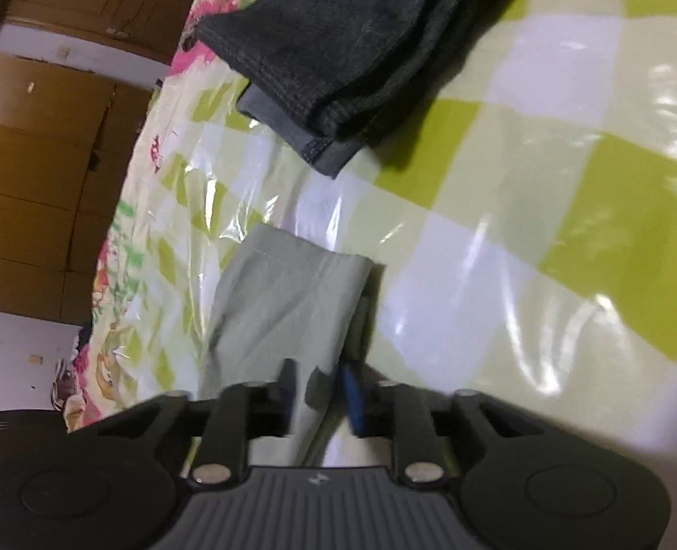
(1) I need to know: is the spot at pixel [82, 337] over 290 cm from the camera?
Solution: no
(2) Which lies at a shorter distance from the camera: the spot at pixel [84, 159] or the spot at pixel [496, 395]?
Solution: Closer: the spot at pixel [496, 395]
(3) the spot at pixel [442, 135] further than 30 cm from cam
Solution: no
(4) Tell me how far into the scene the spot at pixel [73, 228] sits, measured from the camera. Use cm. A rough figure will do.
Solution: The spot at pixel [73, 228] sits about 176 cm away.
(5) What margin of depth does the spot at pixel [243, 258] have over the spot at pixel [432, 203]? Use cm. A rough figure will do.
Solution: Looks like 6 cm.
(6) I want to know how far the spot at pixel [432, 203] is from the spot at pixel [73, 228]. Use cm. A rough figure will do.
Solution: About 231 cm.
